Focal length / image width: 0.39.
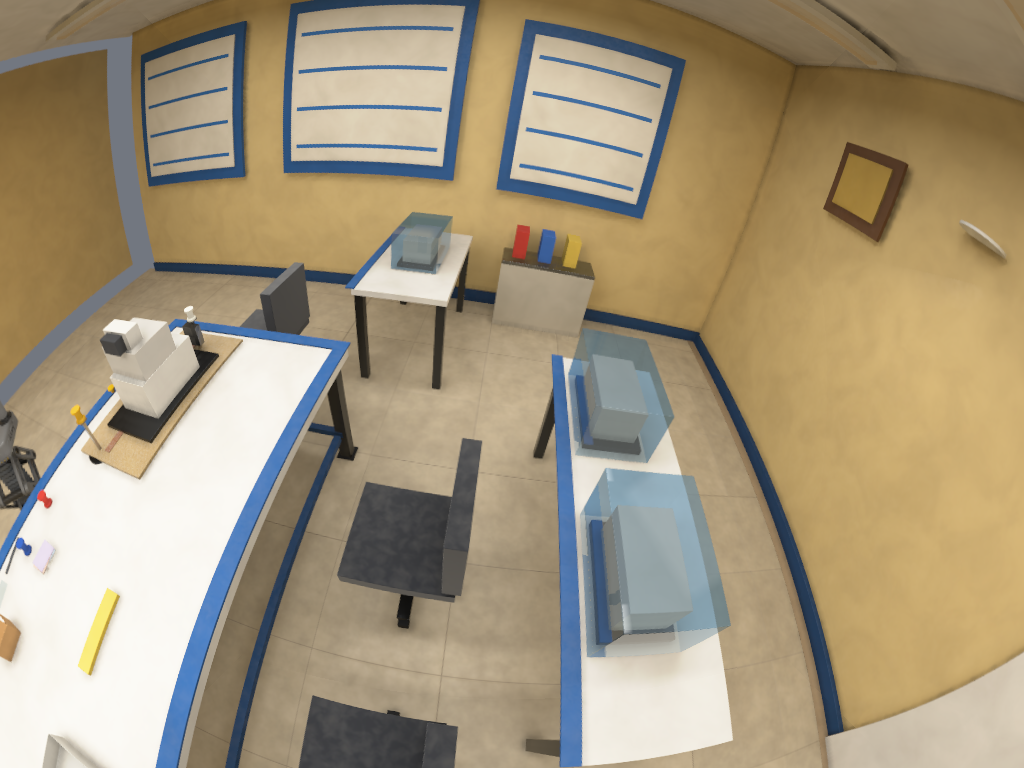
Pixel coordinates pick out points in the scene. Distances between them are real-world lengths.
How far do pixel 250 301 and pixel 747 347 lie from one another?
4.672 metres

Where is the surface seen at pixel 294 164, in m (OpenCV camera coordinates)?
(-1.990, -2.008, 2.914)

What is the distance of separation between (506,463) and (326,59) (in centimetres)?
351.5

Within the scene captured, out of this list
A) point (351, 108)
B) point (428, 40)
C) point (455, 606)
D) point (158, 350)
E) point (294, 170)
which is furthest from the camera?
point (294, 170)

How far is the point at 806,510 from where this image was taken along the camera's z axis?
6.754 ft

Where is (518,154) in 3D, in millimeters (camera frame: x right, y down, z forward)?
(53, -1865, 2896)

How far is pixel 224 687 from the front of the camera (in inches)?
43.12

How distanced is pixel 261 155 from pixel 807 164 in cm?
478.9

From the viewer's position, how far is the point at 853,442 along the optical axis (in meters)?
1.767

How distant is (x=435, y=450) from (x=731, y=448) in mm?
2264

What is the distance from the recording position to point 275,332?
184.9 centimetres

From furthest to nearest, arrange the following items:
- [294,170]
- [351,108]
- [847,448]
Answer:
[294,170] → [351,108] → [847,448]

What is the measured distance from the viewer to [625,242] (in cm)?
342.4

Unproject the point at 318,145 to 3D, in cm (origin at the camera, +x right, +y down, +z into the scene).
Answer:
(-169.8, -209.3, 280.5)

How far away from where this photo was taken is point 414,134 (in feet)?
9.157

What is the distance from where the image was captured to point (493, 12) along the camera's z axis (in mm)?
2165

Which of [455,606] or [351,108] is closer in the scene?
[455,606]

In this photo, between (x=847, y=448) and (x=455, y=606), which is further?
(x=847, y=448)

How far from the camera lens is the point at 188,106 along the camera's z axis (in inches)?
92.51

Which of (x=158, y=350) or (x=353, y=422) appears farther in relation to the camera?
(x=353, y=422)

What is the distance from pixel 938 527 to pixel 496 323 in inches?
141.36

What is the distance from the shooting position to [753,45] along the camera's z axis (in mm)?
2068

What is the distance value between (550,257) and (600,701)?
309.2 cm
